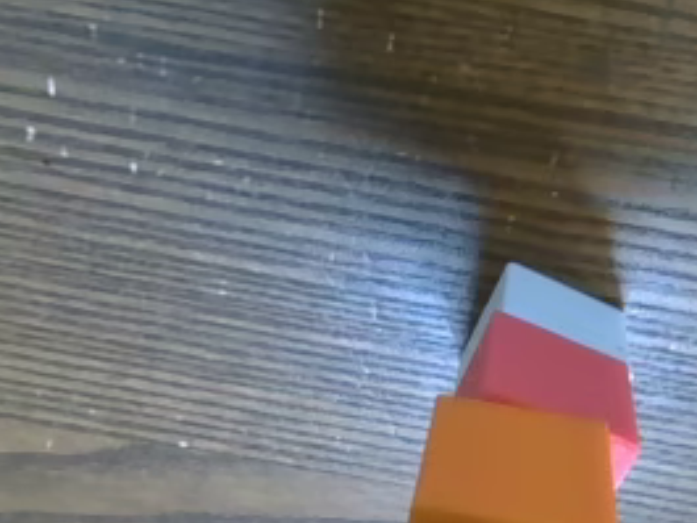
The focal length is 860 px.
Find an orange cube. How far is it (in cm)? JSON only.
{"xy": [519, 487], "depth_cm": 11.1}
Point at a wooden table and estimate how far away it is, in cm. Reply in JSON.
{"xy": [9, 277], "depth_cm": 17.9}
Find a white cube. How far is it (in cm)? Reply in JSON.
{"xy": [558, 308], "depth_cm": 16.1}
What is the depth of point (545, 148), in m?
0.16
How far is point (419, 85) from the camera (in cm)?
15.5
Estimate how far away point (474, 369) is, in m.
0.14
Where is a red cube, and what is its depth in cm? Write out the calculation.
Pixel: (556, 377)
Edge pixels: (480, 341), (636, 433)
Span in the image = √((636 - 480)² + (433 - 341)²) = 181 px
Physical span ≈ 2.9 cm
Distance = focal length × physical span / span in the image = 860 × 2.9 / 181 = 13.8 cm
